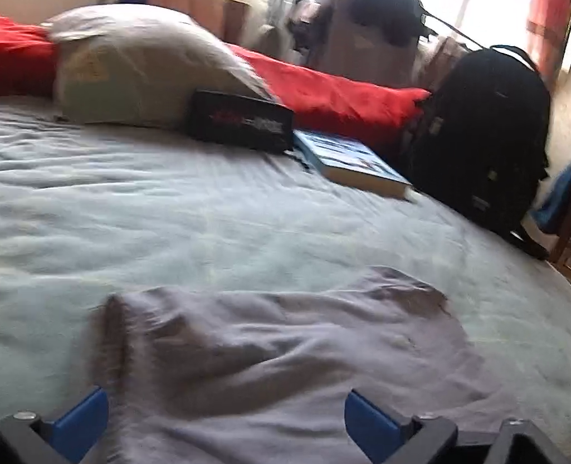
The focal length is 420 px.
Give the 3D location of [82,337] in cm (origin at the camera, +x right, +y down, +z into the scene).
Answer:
(-11.7, 5.9, 21.6)

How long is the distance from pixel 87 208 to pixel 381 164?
64.5cm

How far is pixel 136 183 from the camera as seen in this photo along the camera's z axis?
0.452m

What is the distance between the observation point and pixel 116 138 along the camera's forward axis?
23.05 inches

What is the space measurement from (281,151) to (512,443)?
2.357 feet

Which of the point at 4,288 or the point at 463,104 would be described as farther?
the point at 463,104

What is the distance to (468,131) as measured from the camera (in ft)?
2.908

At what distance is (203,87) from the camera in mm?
719

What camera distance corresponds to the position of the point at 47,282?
246mm

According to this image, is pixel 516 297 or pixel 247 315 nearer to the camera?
pixel 247 315

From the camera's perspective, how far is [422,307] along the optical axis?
14.48 inches

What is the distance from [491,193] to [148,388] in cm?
90.9

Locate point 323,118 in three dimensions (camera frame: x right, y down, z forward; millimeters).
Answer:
(95, -273, 975)

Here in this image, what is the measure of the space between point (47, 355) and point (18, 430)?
0.144 metres

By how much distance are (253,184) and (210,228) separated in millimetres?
185

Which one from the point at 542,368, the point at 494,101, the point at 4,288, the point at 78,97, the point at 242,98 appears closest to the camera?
the point at 4,288

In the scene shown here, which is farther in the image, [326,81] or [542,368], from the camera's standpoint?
[326,81]

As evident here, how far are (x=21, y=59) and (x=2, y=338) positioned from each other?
28.32 inches

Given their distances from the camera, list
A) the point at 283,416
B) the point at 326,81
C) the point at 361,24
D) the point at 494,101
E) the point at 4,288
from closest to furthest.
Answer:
the point at 283,416 → the point at 4,288 → the point at 494,101 → the point at 326,81 → the point at 361,24

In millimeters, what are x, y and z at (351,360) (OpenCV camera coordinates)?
(44, 81, 259)

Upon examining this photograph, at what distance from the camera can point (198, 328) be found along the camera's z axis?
216 mm

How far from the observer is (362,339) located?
0.292m

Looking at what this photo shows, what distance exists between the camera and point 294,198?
22.47 inches
